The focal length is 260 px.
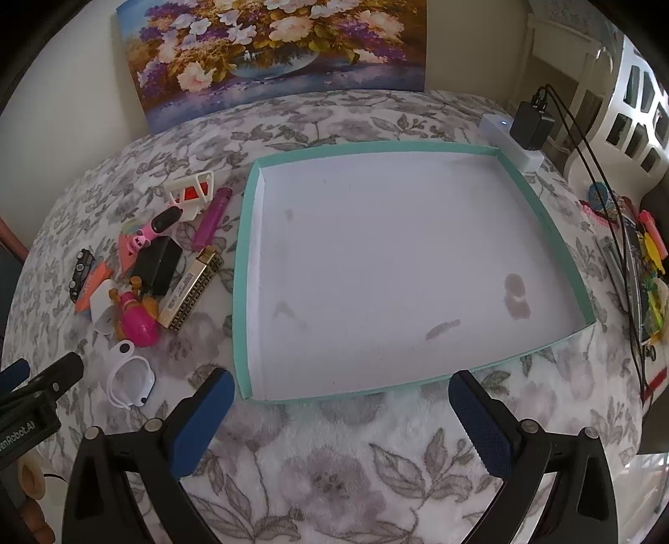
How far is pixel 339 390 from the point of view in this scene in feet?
0.544

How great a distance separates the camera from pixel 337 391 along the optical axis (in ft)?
0.543

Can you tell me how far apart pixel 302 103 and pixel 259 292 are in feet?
1.178

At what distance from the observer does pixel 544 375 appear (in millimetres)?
157

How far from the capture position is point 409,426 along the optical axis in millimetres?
153

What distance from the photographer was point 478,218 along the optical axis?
0.726ft

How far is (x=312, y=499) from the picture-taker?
0.437ft

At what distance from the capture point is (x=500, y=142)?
0.908 ft

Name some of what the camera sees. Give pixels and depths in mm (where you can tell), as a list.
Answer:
- flower painting (268, 55)
- harmonica (193, 289): 190 mm
- black adapter (529, 126): 214 mm
- shallow teal-rimmed tray (247, 260): 191 mm

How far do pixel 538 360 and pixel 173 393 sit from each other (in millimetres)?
304

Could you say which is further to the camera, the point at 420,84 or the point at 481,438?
the point at 420,84

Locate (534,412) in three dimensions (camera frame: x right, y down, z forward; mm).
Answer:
(155, 94, 145)

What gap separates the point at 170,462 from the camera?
0.169 ft

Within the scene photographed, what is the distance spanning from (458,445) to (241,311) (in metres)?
0.181

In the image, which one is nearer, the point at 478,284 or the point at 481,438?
the point at 481,438

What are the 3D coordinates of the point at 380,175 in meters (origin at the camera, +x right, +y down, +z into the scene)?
(0.044, -0.126, 0.249)

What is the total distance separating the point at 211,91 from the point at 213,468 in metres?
0.588

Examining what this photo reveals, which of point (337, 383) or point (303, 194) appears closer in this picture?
point (337, 383)
